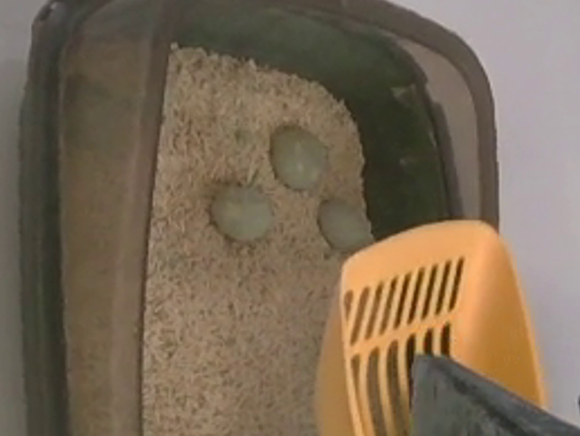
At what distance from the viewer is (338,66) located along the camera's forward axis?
512 mm

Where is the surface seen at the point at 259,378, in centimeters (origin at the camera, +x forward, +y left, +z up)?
(45.3, 1.6, -8.3)

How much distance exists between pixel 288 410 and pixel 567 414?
0.914ft

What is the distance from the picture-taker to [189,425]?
0.419 meters

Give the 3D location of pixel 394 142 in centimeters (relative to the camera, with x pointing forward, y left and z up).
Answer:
(53.1, -5.9, 4.4)

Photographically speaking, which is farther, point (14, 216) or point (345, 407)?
point (14, 216)

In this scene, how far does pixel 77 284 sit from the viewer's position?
13.11 inches

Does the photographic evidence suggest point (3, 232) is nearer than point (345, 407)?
No

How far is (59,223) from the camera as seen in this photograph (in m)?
0.343

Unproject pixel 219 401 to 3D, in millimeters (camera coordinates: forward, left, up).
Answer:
(432, 36, -91)

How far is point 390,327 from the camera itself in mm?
306

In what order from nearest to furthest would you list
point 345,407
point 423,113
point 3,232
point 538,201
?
1. point 345,407
2. point 3,232
3. point 423,113
4. point 538,201

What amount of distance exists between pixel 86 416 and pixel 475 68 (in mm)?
268

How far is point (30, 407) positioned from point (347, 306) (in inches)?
5.84

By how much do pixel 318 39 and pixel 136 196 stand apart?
19.3cm

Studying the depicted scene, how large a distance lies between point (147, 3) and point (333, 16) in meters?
0.099

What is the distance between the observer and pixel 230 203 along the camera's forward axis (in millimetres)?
461

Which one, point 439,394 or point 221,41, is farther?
point 221,41

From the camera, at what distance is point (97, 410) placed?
32.1 cm

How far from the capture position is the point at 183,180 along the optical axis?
1.504 feet

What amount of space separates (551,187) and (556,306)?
0.093 meters

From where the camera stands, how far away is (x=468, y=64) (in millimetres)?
462

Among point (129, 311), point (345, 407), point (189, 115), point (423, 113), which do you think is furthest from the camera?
point (423, 113)
